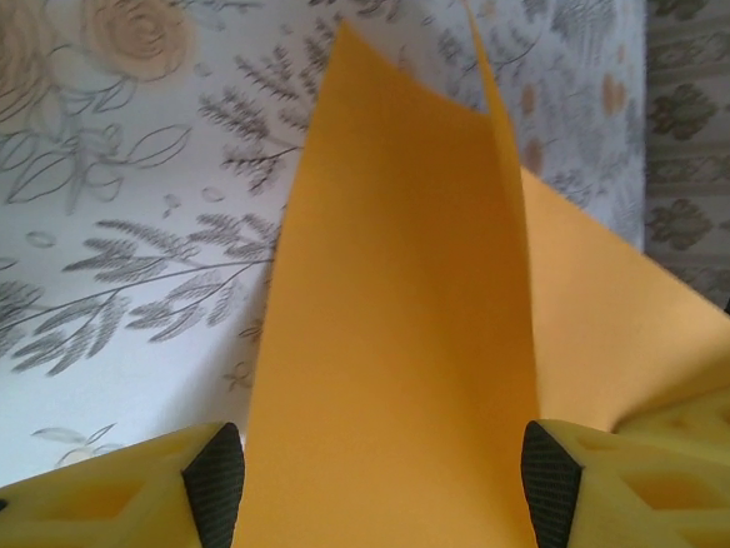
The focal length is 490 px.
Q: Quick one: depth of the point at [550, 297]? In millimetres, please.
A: 120
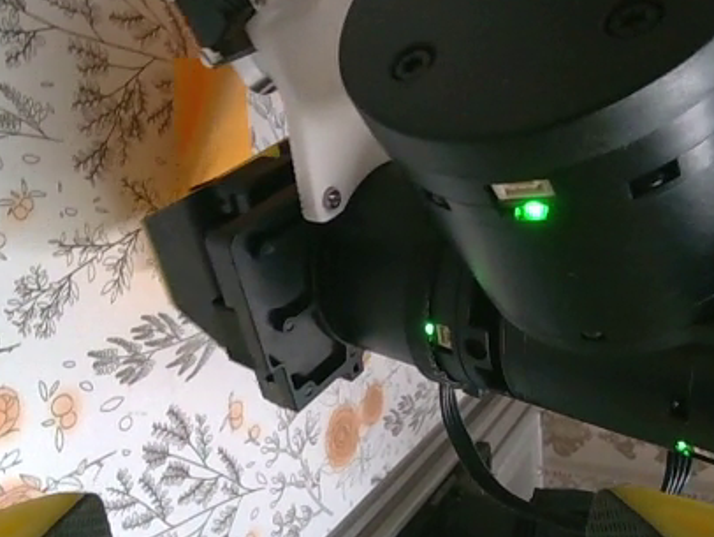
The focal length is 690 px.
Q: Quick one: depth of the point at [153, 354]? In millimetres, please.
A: 283
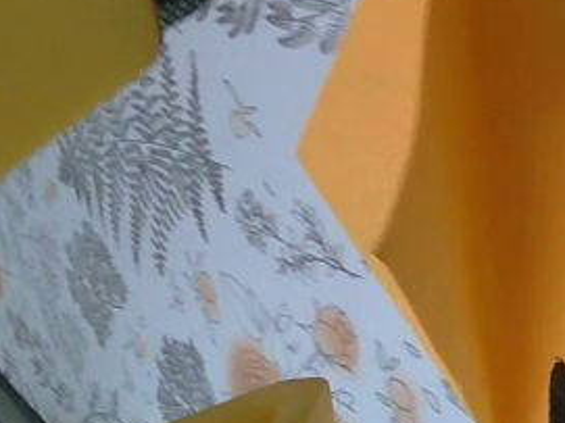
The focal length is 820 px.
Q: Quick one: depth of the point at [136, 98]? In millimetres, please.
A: 296
